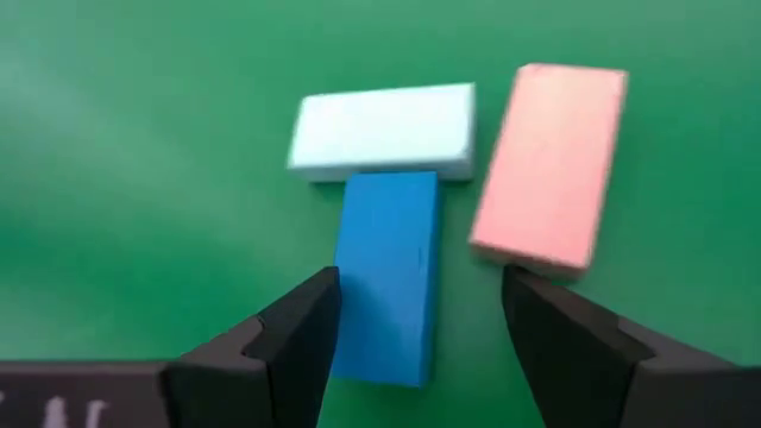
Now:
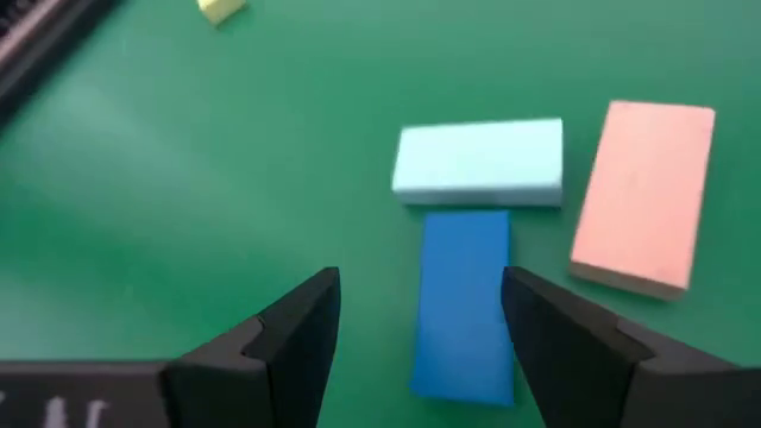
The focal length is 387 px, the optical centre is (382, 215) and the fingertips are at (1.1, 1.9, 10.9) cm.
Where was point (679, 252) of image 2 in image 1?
[583, 231]
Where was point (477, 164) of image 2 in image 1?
[380, 136]
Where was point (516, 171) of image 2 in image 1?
[420, 143]
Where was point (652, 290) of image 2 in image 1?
[555, 270]
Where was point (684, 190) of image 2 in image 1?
[591, 164]
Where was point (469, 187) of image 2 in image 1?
[371, 161]
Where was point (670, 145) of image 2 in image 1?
[579, 112]
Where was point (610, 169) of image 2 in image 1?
[517, 141]
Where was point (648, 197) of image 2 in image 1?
[554, 171]
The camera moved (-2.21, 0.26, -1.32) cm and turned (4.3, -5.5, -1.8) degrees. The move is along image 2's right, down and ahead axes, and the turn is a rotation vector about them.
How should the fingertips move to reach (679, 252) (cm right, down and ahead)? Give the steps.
Same point in image 1: (583, 231)
Lens distortion: small
Without the rotation = (583, 231) rotated by (-4.3, 5.5, 1.8) degrees = (633, 269)
Parallax in x = 633 - 679 = -46 px
Pixels from centre = 633 - 382 = 251 px
Depth = (focal length × move right - pixels from centre × move ahead) / parallax = (387 × (-2.21) - 251 × (-1.32)) / (-46) = (-855.27 - (-331.32)) / (-46) = -523.95 / (-46) = 11.4 cm
Right of the camera ≈ 8.9 cm
Down from the camera ≈ 1.1 cm
From the fingertips = (right, down, depth) - fingertips = (8.9, 1.1, 11.4) - (1.1, 1.9, 10.9) = (7.8, -0.8, 0.5) cm
Between the fingers? no
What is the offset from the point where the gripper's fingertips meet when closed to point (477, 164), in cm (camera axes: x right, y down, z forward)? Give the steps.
Same point in image 1: (380, 136)
Lens distortion: small
Without the rotation = (380, 136) rotated by (-4.3, 5.5, 1.8) degrees = (419, 166)
Parallax in x = 419 - 477 = -58 px
Pixels from centre = 419 - 382 = 37 px
Depth = (focal length × move right - pixels from centre × move ahead) / parallax = (387 × (-2.21) - 37 × (-1.32)) / (-58) = (-855.27 - (-48.84)) / (-58) = -806.43 / (-58) = 13.9 cm
Right of the camera = (x - centre x) × depth / focal length = (477 - 382) × 13.9 / 387 = 3.4 cm
Down from the camera = (y - centre y) × depth / focal length = (164 - 215) × 13.9 / 387 = -1.8 cm
From the fingertips = (right, down, depth) - fingertips = (3.4, -1.8, 13.9) - (1.1, 1.9, 10.9) = (2.3, -3.7, 3.0) cm
Between the fingers? no
